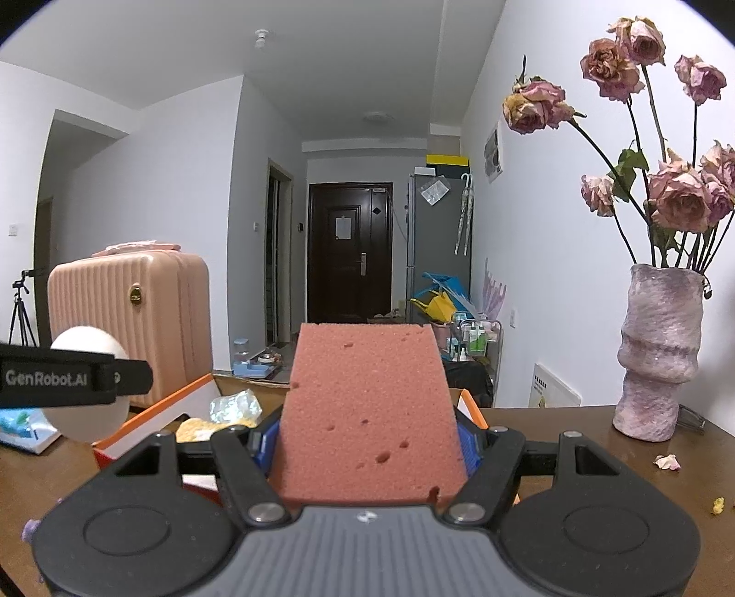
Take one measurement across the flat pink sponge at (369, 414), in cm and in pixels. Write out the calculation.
Physical size ≈ 6.3 cm
Edges: (281, 414), (454, 414)
Size in the image = 454 - 281 = 173 px
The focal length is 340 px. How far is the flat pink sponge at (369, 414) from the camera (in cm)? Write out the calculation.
Depth = focal length × physical size / size in the image = 340 × 6.3 / 173 = 12.4 cm
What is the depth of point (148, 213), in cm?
252.5
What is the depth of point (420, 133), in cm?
381.8
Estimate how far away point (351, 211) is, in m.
4.571
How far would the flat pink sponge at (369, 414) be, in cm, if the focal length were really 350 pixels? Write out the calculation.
Depth = focal length × physical size / size in the image = 350 × 6.3 / 173 = 12.7 cm
